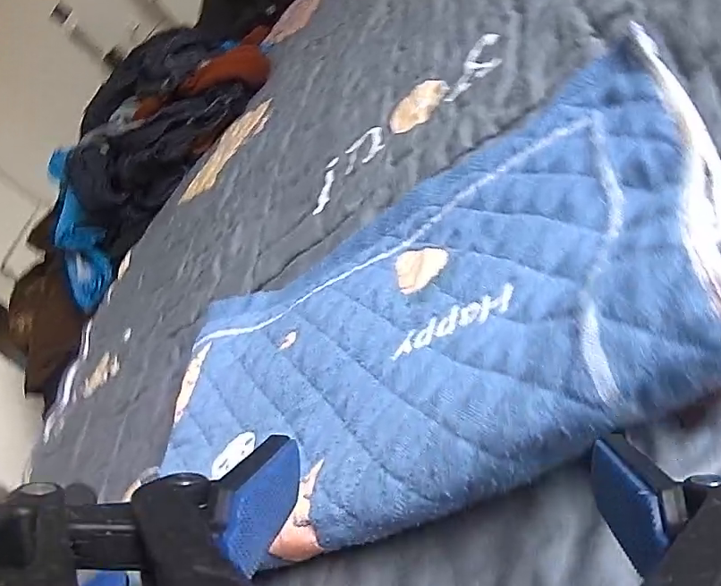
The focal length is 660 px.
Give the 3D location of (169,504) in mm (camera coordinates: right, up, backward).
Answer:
(-29, -31, -92)

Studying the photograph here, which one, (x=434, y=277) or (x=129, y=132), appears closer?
(x=434, y=277)

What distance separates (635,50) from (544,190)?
93 mm

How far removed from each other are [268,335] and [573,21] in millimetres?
301

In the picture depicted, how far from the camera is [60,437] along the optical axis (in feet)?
2.752

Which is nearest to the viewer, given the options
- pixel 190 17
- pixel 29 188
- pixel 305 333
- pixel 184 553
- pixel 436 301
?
pixel 184 553

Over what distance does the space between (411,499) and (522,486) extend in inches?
1.78

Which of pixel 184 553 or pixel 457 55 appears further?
pixel 457 55

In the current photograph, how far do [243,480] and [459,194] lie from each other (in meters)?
0.282

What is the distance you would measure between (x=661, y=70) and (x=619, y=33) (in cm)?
10.9

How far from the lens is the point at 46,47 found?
2.175 m

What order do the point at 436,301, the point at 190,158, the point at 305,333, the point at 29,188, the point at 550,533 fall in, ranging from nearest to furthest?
1. the point at 550,533
2. the point at 436,301
3. the point at 305,333
4. the point at 190,158
5. the point at 29,188

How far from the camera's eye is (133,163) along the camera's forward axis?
1190mm

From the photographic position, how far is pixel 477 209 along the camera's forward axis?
0.346m

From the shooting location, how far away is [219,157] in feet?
3.478

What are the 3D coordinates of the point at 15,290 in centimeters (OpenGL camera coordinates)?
(-95.3, 0.6, -166.1)

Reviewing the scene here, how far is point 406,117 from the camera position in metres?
0.541

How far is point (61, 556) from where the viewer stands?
0.076 meters

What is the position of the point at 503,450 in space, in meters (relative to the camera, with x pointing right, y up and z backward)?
(0.047, -0.053, -0.217)

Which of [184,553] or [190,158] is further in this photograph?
[190,158]

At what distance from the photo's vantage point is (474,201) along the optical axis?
352 millimetres

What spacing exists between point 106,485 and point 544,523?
0.497m

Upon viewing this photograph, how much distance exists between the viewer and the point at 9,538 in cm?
8.1
